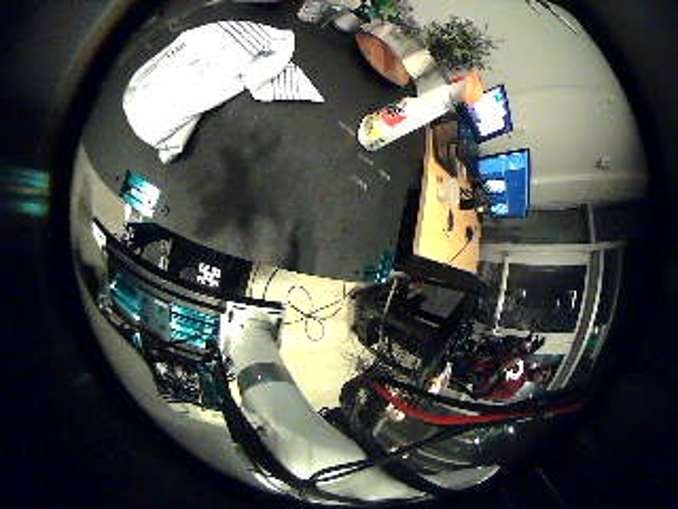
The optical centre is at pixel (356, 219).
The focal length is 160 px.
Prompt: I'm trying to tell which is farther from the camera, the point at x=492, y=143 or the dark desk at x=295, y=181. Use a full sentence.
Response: Between the point at x=492, y=143 and the dark desk at x=295, y=181, the one lying at greater depth is the point at x=492, y=143.

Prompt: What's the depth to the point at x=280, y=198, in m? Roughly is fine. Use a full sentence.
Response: Looking through the camera, the point at x=280, y=198 is about 0.25 m away.

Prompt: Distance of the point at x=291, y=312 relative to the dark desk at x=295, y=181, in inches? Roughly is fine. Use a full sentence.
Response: The Euclidean distance from the dark desk at x=295, y=181 to the point at x=291, y=312 measures 45 in.

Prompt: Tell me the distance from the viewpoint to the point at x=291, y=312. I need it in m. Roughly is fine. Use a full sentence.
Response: Along the camera's viewing axis, the point at x=291, y=312 is 1.01 m out.

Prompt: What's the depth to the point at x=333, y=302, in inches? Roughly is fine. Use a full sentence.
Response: From the lens, the point at x=333, y=302 is about 49 in away.

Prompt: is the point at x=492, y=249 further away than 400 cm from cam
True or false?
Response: false

